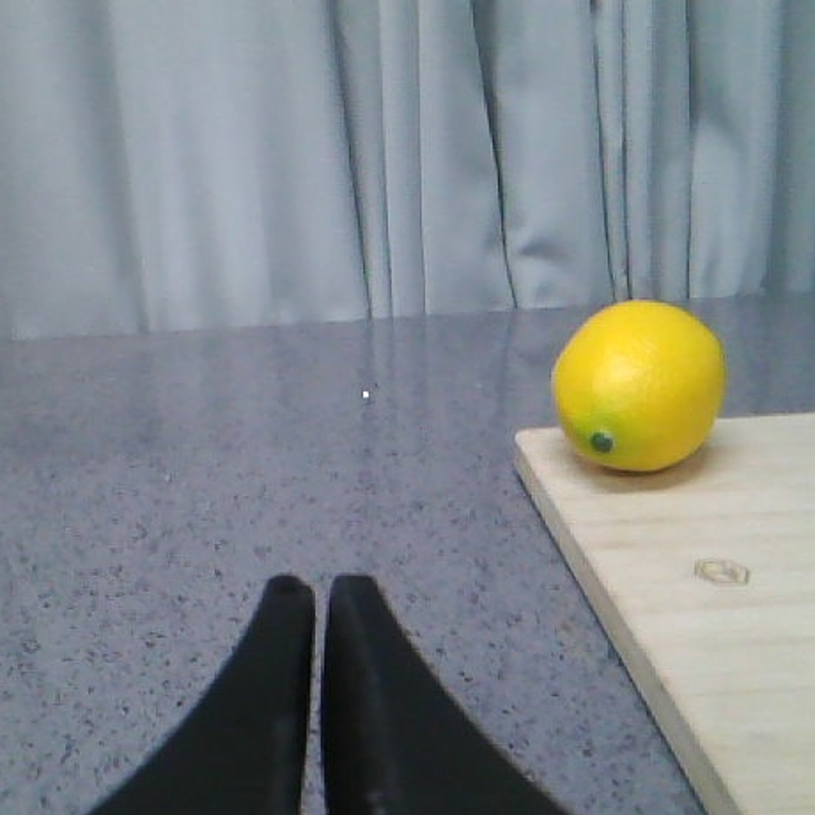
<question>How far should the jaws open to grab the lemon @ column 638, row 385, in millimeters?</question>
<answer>67 millimeters.</answer>
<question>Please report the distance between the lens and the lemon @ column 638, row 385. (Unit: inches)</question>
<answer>13.3 inches.</answer>
